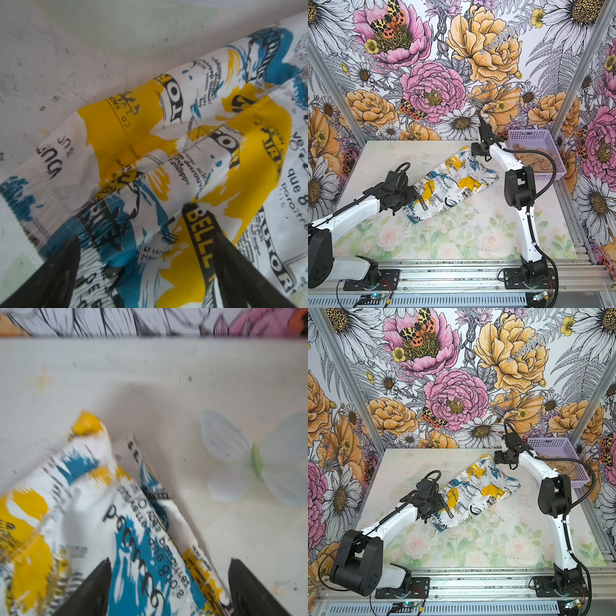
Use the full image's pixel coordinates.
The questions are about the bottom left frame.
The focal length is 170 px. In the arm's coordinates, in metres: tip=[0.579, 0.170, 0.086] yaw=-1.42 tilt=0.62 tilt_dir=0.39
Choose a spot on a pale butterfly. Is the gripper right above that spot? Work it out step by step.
Pale butterfly: at (259, 459)
Spot straight below the gripper: (180, 539)
Gap right in the picture ≈ 0.073 m
Gap up in the picture ≈ 0.068 m
Picture right, in the arm's axes = (cos(yaw), sin(yaw)) = (cos(-1.42), sin(-1.42)) = (0.150, -0.989)
Picture up, in the arm's axes = (-sin(yaw), cos(yaw)) = (0.989, 0.150)
Move = gap right × picture right + gap up × picture up = 0.073 × (0.150, -0.989) + 0.068 × (0.989, 0.150) = (0.078, -0.062) m
Goal = tip + move = (0.579, 0.170) + (0.078, -0.062) = (0.657, 0.108) m
Length of the move = √(0.078² + (-0.062)²) = 0.100 m
Lined up (within 0.02 m)? 0.100 ≥ 0.02, so no
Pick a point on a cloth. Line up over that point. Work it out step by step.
Cloth: at (61, 521)
Spot straight below the gripper: (180, 539)
Gap right in the picture ≈ -0.094 m
Gap up in the picture ≈ 0.017 m
Picture right, in the arm's axes = (cos(yaw), sin(yaw)) = (cos(-1.42), sin(-1.42)) = (0.150, -0.989)
Picture up, in the arm's axes = (-sin(yaw), cos(yaw)) = (0.989, 0.150)
Move = gap right × picture right + gap up × picture up = -0.094 × (0.150, -0.989) + 0.017 × (0.989, 0.150) = (0.003, 0.096) m
Goal = tip + move = (0.579, 0.170) + (0.003, 0.096) = (0.582, 0.266) m
Length of the move = √(0.003² + 0.096²) = 0.096 m
Lined up before moving (within 0.02 m)? 0.096 ≥ 0.02, so no
